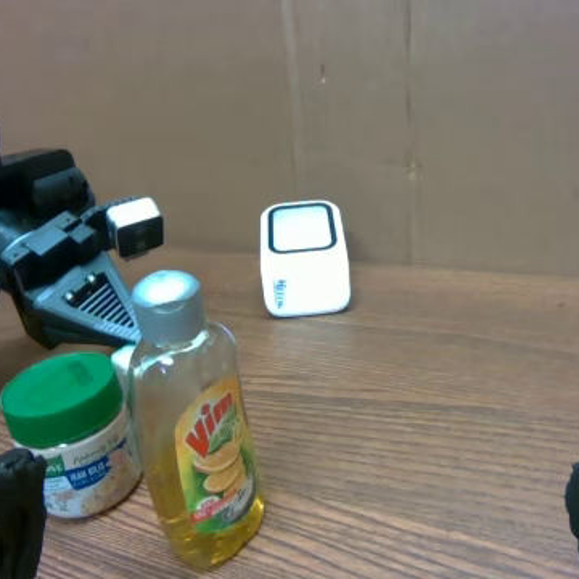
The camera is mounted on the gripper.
left or right of the jaws: the small jar
Answer:
Left
What is the projected distance from the fingertips to the small jar along the approach direction, in inches? Roughly is fine.
Answer:
~7 inches
